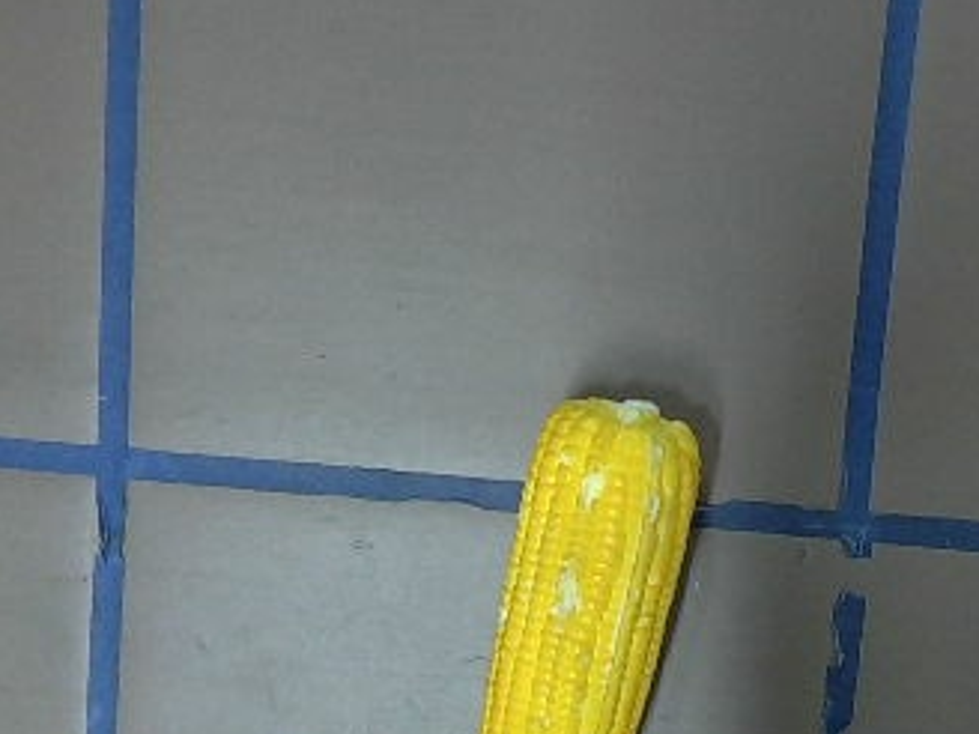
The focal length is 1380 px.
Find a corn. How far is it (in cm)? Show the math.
Pixel: (610, 496)
Edges: (489, 672), (644, 704)
Apparent size = sqrt((644 - 489)^2 + (704 - 672)^2) = 158 px
Real size: about 4.7 cm
Depth = focal length * real size / apparent size = 1380 * 4.7 / 158 = 41.1 cm
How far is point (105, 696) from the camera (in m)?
0.456
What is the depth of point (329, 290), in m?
0.439
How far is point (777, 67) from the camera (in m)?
0.429
